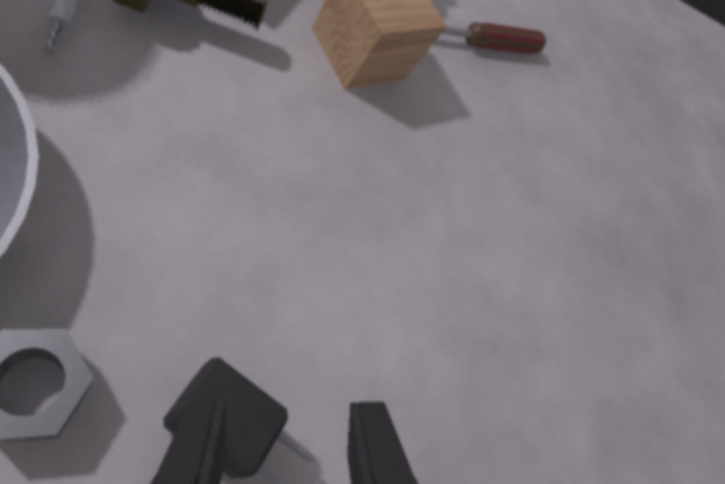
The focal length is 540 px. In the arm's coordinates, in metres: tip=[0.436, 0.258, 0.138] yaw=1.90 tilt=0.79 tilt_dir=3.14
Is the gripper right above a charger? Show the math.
Charger: pixel (244, 421)
Going straight down, the gripper lands at: (242, 440)
Offset right in the image: about 0.000 m
Offset up in the image: about 0.006 m
Image right, in the arm's axes = (cos(yaw), sin(yaw)) = (cos(1.90), sin(1.90)) = (-0.323, 0.946)
Image up, in the arm's axes = (-sin(yaw), cos(yaw)) = (-0.946, -0.323)
Move = offset right * image right + offset up * image up = 0.000 * (-0.323, 0.946) + 0.006 * (-0.946, -0.323) = (-0.006, -0.002) m
New position = tip + move = (0.436, 0.258) + (-0.006, -0.002) = (0.430, 0.256) m
Distance to move = sqrt((-0.006)^2 + (-0.002)^2) = 0.006 m
Lined up (within 0.02 m)? 0.006 < 0.02, so yes
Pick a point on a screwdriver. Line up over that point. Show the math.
Screwdriver: pixel (500, 38)
Going straight down, the gripper lands at: (242, 440)
Offset right in the image: about 0.156 m
Offset up in the image: about 0.245 m
Image right, in the arm's axes = (cos(yaw), sin(yaw)) = (cos(1.90), sin(1.90)) = (-0.323, 0.946)
Image up, in the arm's axes = (-sin(yaw), cos(yaw)) = (-0.946, -0.323)
Move = offset right * image right + offset up * image up = 0.156 * (-0.323, 0.946) + 0.245 * (-0.946, -0.323) = (-0.282, 0.068) m
New position = tip + move = (0.436, 0.258) + (-0.282, 0.068) = (0.154, 0.326) m
Distance to move = sqrt((-0.282)^2 + 0.068^2) = 0.290 m
Lined up to begin with (within 0.02 m)? 0.290 >= 0.02, so no
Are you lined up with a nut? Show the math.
Nut: pixel (5, 360)
Going straight down, the gripper lands at: (242, 440)
Offset right in the image: about -0.074 m
Offset up in the image: about 0.021 m
Image right, in the arm's axes = (cos(yaw), sin(yaw)) = (cos(1.90), sin(1.90)) = (-0.323, 0.946)
Image up, in the arm's axes = (-sin(yaw), cos(yaw)) = (-0.946, -0.323)
Move = offset right * image right + offset up * image up = -0.074 * (-0.323, 0.946) + 0.021 * (-0.946, -0.323) = (0.004, -0.077) m
New position = tip + move = (0.436, 0.258) + (0.004, -0.077) = (0.440, 0.181) m
Distance to move = sqrt(0.004^2 + (-0.077)^2) = 0.077 m
Lined up (within 0.02 m)? 0.077 >= 0.02, so no
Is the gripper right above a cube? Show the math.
Cube: pixel (376, 23)
Going straight down, the gripper lands at: (242, 440)
Offset right in the image: about 0.049 m
Offset up in the image: about 0.185 m
Image right, in the arm's axes = (cos(yaw), sin(yaw)) = (cos(1.90), sin(1.90)) = (-0.323, 0.946)
Image up, in the arm's axes = (-sin(yaw), cos(yaw)) = (-0.946, -0.323)
Move = offset right * image right + offset up * image up = 0.049 * (-0.323, 0.946) + 0.185 * (-0.946, -0.323) = (-0.191, -0.013) m
New position = tip + move = (0.436, 0.258) + (-0.191, -0.013) = (0.245, 0.245) m
Distance to move = sqrt((-0.191)^2 + (-0.013)^2) = 0.191 m
Lined up (within 0.02 m)? 0.191 >= 0.02, so no
